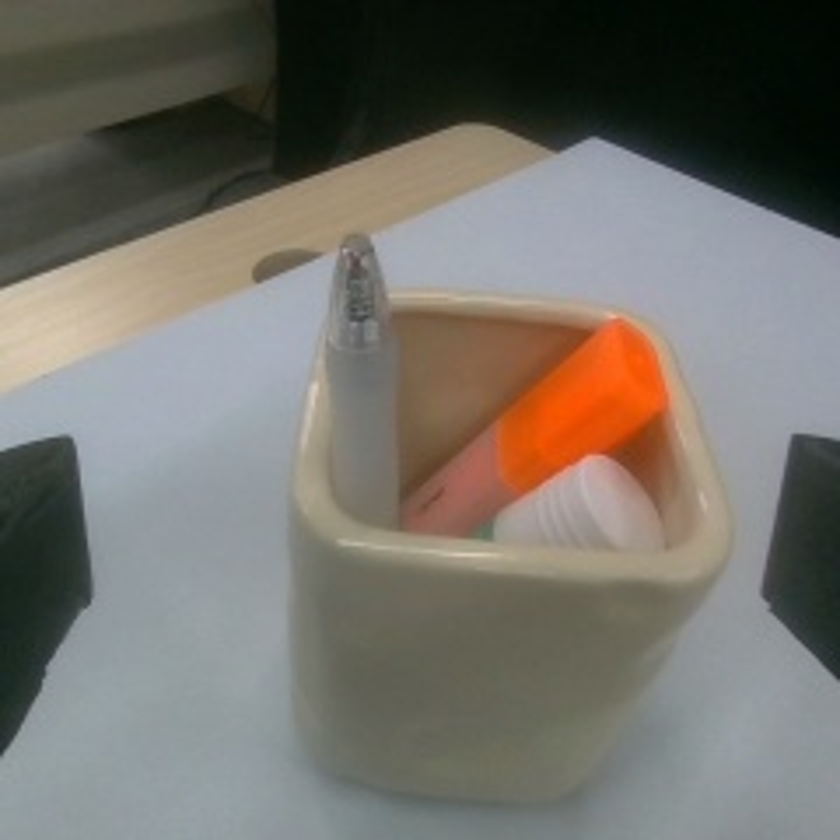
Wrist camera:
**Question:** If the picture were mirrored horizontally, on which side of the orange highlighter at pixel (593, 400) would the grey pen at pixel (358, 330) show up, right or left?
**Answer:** right

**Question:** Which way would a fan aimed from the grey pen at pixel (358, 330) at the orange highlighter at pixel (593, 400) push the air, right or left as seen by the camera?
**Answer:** right

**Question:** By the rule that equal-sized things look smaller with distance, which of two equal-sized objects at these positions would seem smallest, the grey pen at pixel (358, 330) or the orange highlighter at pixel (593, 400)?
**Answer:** the orange highlighter

